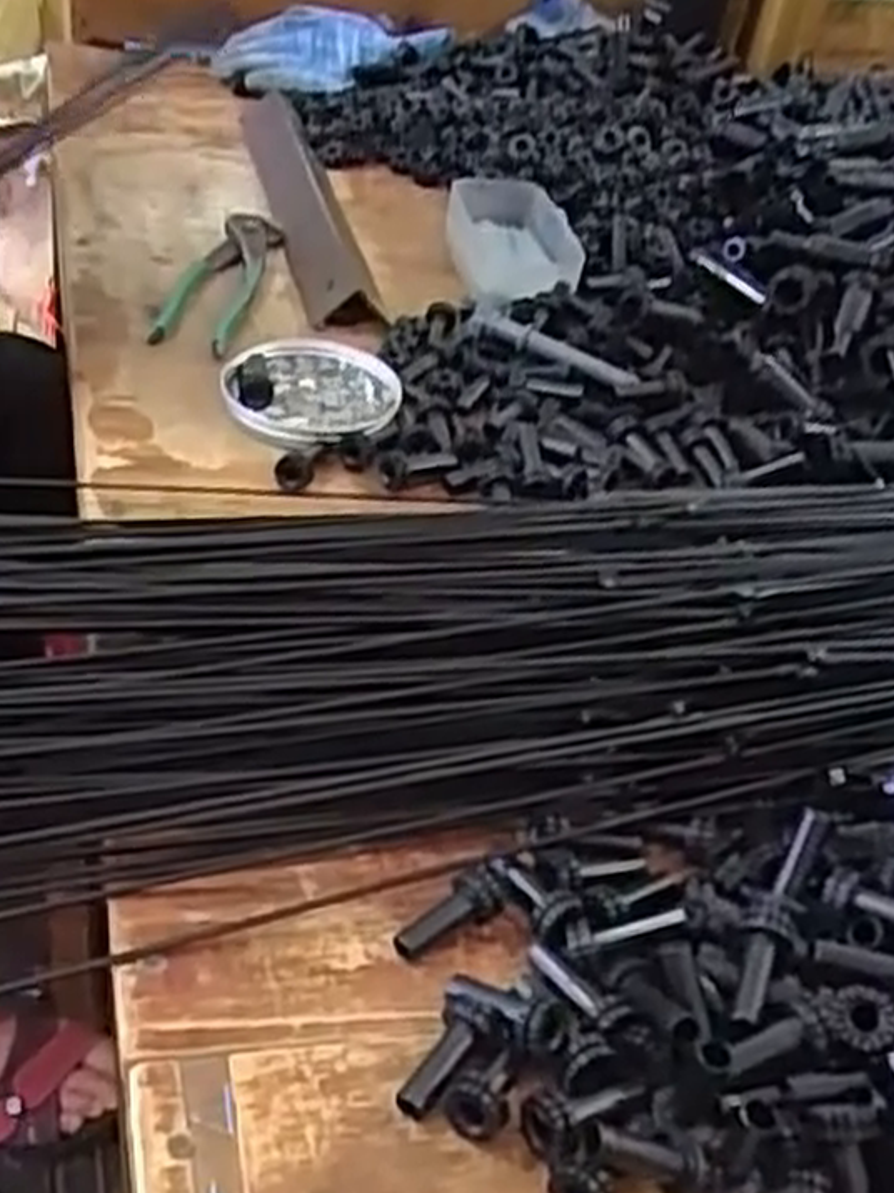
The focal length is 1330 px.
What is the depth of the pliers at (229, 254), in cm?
77.9
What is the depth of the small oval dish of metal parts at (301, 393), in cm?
67.7
